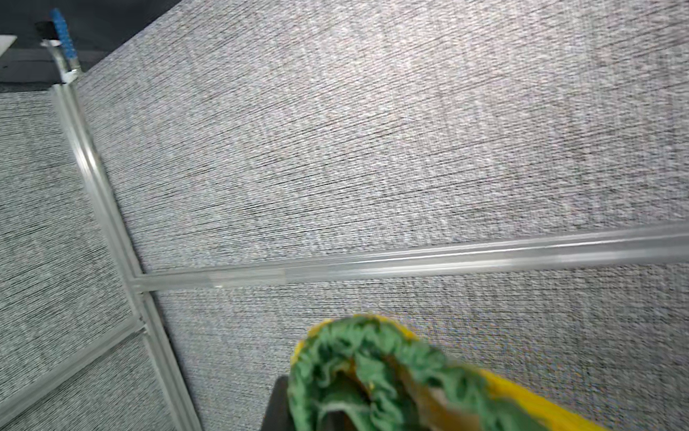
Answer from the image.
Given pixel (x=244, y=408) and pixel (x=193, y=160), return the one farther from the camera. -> pixel (x=244, y=408)
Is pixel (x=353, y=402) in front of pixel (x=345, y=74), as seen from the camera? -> yes
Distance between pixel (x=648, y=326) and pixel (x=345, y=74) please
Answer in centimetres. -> 47.9 cm
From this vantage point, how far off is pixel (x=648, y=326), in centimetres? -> 46.2 cm
